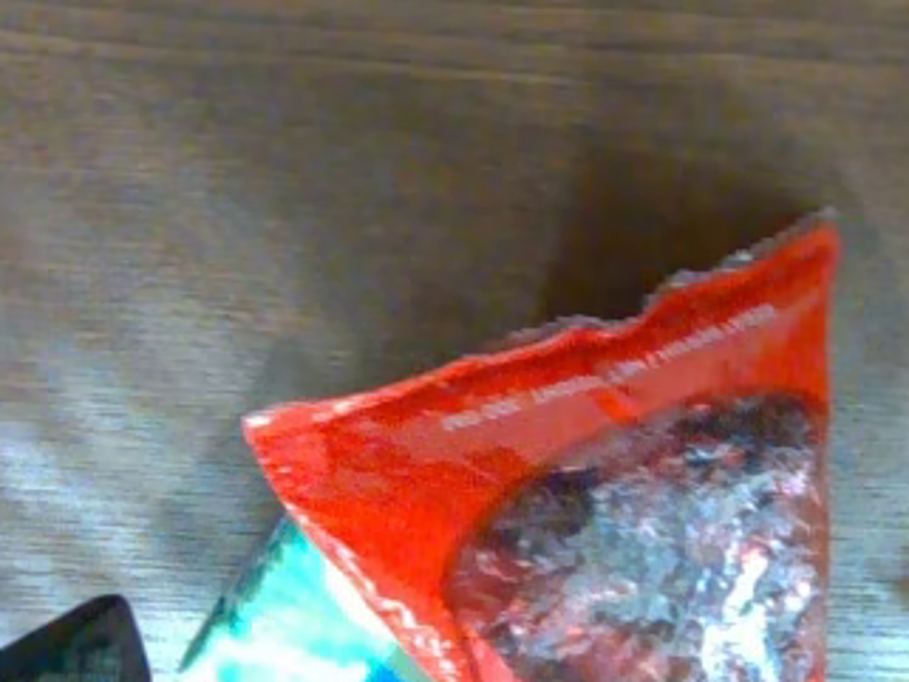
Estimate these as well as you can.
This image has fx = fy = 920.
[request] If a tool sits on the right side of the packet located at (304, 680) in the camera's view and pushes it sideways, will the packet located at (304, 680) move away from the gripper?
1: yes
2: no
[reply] 1
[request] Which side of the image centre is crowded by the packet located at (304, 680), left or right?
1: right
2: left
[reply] 2
